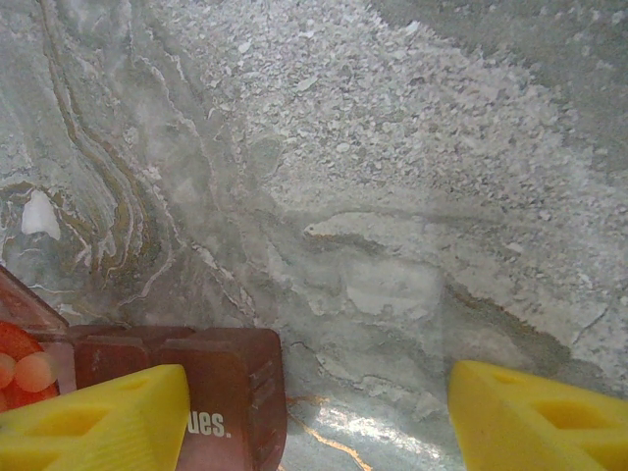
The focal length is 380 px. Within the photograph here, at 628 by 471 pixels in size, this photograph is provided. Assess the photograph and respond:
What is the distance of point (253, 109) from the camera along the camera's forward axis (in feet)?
0.360

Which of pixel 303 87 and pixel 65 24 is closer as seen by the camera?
pixel 303 87

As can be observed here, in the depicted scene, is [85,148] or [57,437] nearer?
[57,437]

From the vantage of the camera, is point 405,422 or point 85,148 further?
point 85,148

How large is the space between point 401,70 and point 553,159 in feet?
0.134

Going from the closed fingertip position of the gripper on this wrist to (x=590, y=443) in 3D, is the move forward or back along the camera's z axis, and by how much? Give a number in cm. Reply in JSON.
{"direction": "back", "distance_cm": 3.5}

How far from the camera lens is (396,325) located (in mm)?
99

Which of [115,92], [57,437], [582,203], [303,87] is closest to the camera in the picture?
[57,437]

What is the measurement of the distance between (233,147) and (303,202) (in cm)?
2.8

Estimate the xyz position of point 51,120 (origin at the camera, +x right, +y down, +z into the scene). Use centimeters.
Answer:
(-9.7, -4.3, 13.9)

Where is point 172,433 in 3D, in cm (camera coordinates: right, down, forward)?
(-3.2, 4.3, 8.4)

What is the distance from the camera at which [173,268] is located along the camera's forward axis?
0.404 feet

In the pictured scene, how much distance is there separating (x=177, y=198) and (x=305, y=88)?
5.3 centimetres

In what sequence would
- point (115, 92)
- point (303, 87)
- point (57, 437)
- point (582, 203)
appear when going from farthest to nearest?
point (115, 92) → point (303, 87) → point (582, 203) → point (57, 437)

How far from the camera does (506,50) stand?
8.6 cm

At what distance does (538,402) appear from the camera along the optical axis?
7.0 cm

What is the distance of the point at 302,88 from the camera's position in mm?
104

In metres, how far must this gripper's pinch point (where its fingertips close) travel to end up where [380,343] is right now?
0.019

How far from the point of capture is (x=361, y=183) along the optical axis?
0.327 ft

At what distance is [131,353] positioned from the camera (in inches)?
3.94

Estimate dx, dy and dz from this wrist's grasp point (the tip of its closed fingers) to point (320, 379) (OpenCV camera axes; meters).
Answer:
(0.000, 0.005, 0.014)

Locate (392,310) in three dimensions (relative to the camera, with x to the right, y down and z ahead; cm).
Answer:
(2.0, 1.9, 9.9)

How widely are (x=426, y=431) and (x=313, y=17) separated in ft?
0.369

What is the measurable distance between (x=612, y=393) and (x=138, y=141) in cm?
14.6

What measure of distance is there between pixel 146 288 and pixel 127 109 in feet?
0.197

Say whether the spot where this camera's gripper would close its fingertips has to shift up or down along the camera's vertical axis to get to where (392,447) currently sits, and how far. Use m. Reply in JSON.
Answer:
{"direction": "down", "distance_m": 0.021}

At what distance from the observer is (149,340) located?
10.1cm
